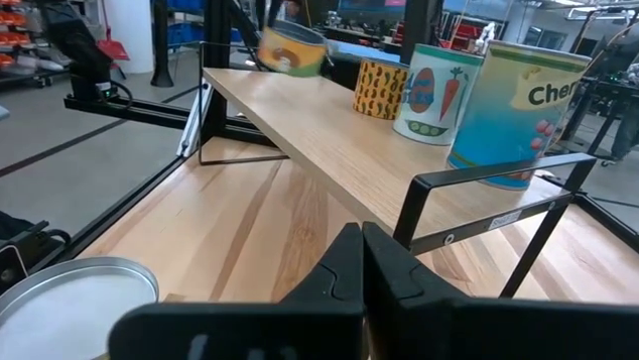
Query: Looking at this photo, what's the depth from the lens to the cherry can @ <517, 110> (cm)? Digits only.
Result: 22.3
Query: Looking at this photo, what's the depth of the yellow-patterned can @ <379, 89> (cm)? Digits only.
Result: 36.2
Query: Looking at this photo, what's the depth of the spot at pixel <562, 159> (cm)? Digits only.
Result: 22.9
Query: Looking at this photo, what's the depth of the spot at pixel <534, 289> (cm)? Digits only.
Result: 37.7
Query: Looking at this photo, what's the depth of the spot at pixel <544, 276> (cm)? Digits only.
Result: 40.3
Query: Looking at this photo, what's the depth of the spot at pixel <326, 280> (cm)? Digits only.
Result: 6.5
